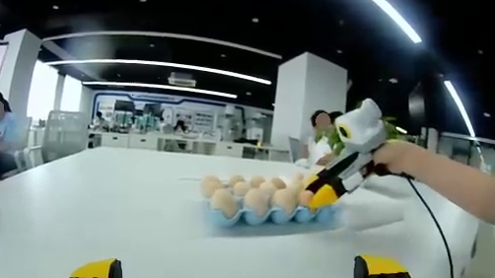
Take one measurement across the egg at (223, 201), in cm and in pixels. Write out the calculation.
Actual size ≈ 4.0 cm
Edges: (213, 194), (237, 210)
Size in pixels = √((237 - 213)² + (210 - 194)²) = 29 px
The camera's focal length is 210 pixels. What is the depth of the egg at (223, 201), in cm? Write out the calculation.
Depth = focal length × actual size / size in pixels = 210 × 4.0 / 29 = 29.0 cm
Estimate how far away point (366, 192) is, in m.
0.656
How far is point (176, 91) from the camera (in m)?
5.695
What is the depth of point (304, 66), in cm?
332.2
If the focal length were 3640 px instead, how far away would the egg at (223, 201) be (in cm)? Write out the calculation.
Depth = focal length × actual size / size in pixels = 3640 × 4.0 / 29 = 502.1 cm
